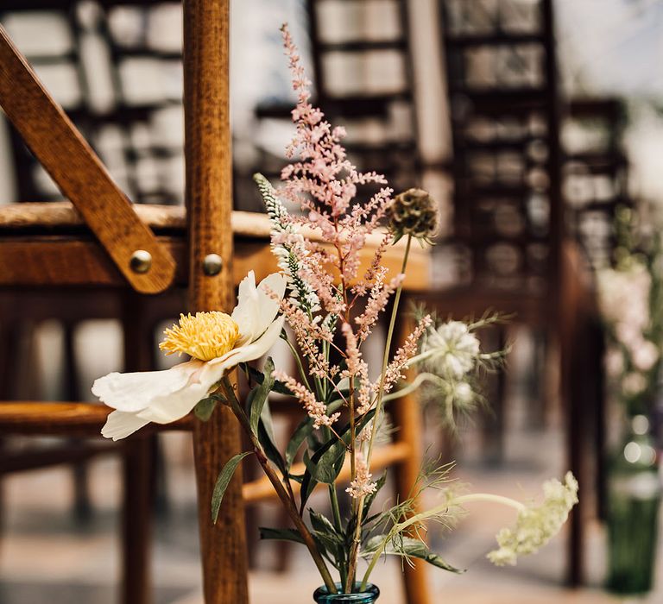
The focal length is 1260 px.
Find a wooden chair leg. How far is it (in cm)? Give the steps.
Location: (410, 475)
Edges: (402, 322), (418, 601)
Apparent size = √((418 - 402)² + (601 - 322)²) = 279 px
Physical size ≈ 27.2 cm
Distance = focal length × physical size / apparent size = 1260 × 27.2 / 279 = 122.8 cm
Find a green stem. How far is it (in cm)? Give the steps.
Location: (377, 418)
Edges: (346, 589), (408, 235)
Apparent size = √((408 - 346)² + (589 - 235)²) = 359 px
Physical size ≈ 22.6 cm
Distance = focal length × physical size / apparent size = 1260 × 22.6 / 359 = 79.3 cm
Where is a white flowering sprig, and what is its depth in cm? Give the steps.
Location: (507, 538)
Edges: (367, 544), (576, 502)
Apparent size = √((576 - 367)² + (544 - 502)²) = 213 px
Physical size ≈ 13.3 cm
Distance = focal length × physical size / apparent size = 1260 × 13.3 / 213 = 78.7 cm
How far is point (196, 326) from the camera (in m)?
0.76
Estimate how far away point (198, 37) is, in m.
0.93
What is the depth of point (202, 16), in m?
0.93
